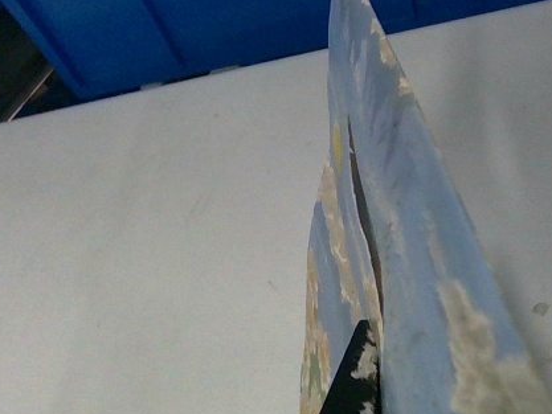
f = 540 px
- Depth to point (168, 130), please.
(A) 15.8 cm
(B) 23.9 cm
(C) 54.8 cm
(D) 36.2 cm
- D
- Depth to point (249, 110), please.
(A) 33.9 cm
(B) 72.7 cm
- A
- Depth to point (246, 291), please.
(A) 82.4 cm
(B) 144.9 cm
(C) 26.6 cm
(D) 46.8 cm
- C
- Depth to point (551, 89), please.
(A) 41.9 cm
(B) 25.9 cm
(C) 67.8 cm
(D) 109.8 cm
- B
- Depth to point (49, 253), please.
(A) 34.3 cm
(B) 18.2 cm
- A
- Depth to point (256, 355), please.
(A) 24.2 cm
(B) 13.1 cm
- A
